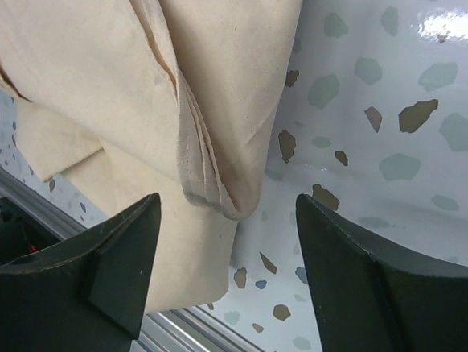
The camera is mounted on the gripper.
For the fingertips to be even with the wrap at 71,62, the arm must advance 10 cm.
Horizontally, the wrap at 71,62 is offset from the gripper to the left.
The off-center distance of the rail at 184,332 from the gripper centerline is 4 cm left.
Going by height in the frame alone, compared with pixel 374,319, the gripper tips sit higher.
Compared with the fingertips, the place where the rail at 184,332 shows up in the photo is lower.
